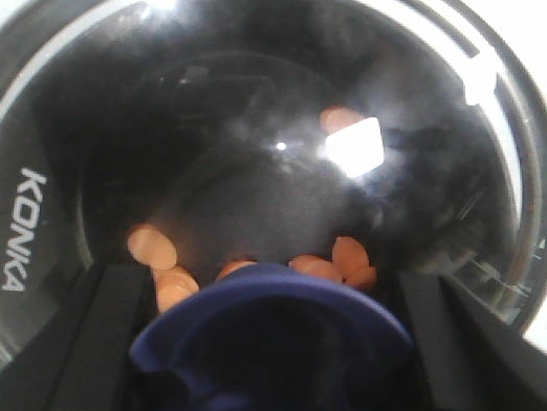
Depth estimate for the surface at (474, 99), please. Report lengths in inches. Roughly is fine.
6 in
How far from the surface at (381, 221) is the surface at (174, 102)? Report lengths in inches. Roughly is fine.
4 in
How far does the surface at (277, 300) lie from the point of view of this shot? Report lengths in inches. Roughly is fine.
3 in
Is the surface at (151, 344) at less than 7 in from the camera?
yes
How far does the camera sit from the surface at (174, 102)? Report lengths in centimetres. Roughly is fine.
22 cm
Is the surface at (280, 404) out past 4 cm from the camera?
yes
